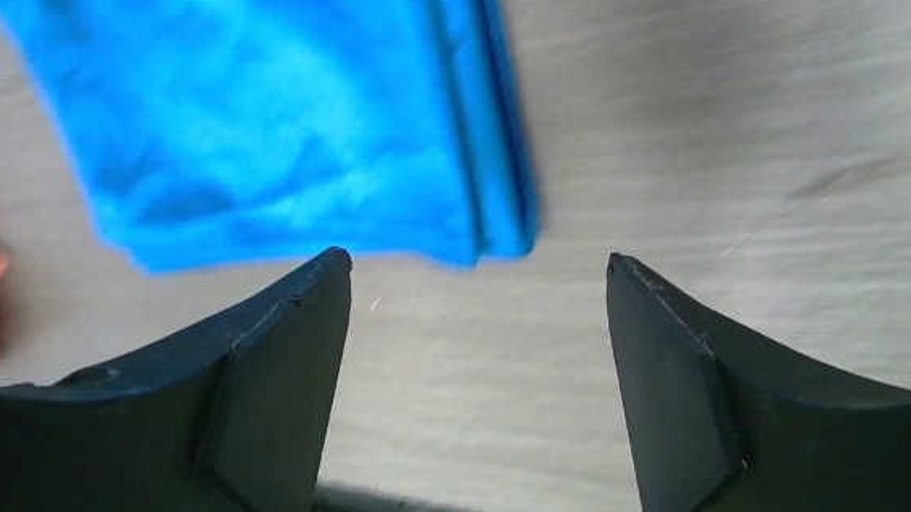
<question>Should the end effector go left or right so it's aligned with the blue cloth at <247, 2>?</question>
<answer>Left.</answer>
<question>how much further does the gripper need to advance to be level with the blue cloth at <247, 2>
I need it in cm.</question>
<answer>Approx. 12.4 centimeters.</answer>
